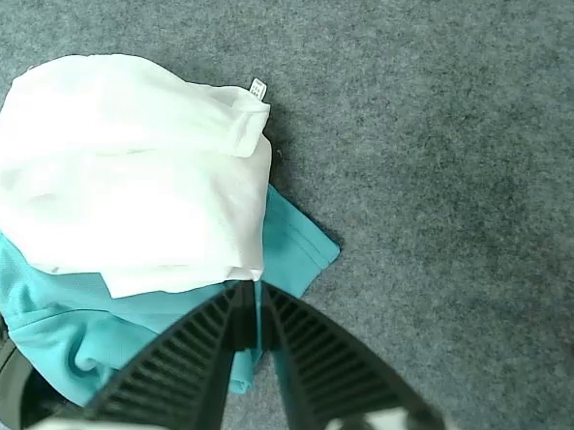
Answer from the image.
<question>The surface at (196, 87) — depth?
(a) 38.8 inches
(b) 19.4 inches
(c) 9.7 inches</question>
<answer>c</answer>
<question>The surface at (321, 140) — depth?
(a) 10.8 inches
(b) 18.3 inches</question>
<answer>a</answer>
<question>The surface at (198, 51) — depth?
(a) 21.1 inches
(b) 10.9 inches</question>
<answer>b</answer>
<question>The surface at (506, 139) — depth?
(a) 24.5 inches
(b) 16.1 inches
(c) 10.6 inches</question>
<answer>c</answer>
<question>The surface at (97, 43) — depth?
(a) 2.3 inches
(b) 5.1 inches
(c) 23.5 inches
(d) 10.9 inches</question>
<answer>d</answer>
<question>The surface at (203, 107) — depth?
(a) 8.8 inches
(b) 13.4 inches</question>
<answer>a</answer>
